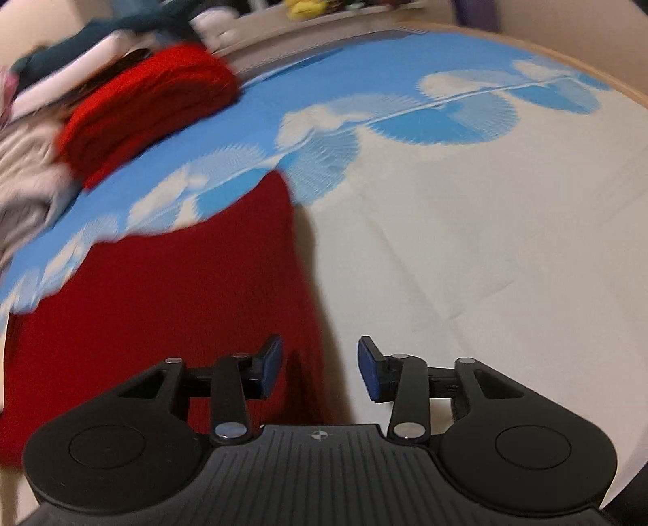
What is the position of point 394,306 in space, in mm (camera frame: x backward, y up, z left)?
(-240, -28, -60)

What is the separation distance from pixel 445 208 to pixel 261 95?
65.8 centimetres

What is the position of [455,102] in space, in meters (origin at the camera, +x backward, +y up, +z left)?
(-0.436, 0.298, -0.238)

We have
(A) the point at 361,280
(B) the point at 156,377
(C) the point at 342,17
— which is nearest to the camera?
(B) the point at 156,377

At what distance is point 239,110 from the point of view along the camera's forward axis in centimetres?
67.4

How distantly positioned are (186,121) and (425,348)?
82.4 cm

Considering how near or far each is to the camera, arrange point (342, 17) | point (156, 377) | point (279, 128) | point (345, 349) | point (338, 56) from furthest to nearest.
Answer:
1. point (342, 17)
2. point (338, 56)
3. point (279, 128)
4. point (345, 349)
5. point (156, 377)

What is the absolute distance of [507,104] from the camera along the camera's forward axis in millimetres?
406

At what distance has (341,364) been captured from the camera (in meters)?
0.218

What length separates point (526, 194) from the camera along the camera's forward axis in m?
0.274

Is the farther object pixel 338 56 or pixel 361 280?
pixel 338 56

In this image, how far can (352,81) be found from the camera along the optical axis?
0.601 metres

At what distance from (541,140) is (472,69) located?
36.6 cm

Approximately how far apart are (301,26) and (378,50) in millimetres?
457

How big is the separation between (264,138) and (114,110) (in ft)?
1.586

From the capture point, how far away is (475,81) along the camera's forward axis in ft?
1.607

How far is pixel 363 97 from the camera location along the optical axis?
522mm

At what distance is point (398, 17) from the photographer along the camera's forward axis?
0.992 metres

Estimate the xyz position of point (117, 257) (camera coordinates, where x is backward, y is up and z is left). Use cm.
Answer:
(-30.4, 1.7, 24.4)

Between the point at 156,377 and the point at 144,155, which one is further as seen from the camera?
the point at 144,155

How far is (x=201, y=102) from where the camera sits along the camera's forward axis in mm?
685

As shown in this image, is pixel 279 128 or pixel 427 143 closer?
pixel 427 143

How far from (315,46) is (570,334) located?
1.305 meters
